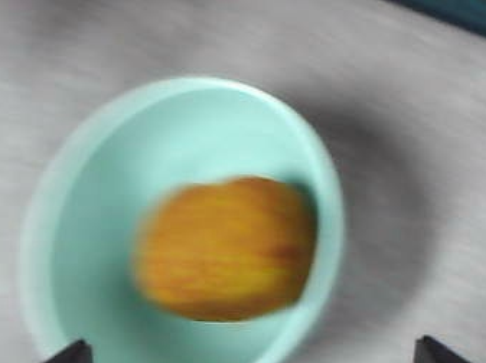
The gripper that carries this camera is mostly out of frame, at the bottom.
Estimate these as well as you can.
Input: Checking alignment with the mint-teal bowl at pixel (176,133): does the arm go left or right?
Output: The answer is left.
Input: Tell me how far into the scene the mint-teal bowl sits, measured from the camera.
Output: Depth: 26.7 centimeters.
Input: wrist camera vertical offset from the tool axis to the mint-teal bowl
Output: 0.3 centimeters up in the wrist view.
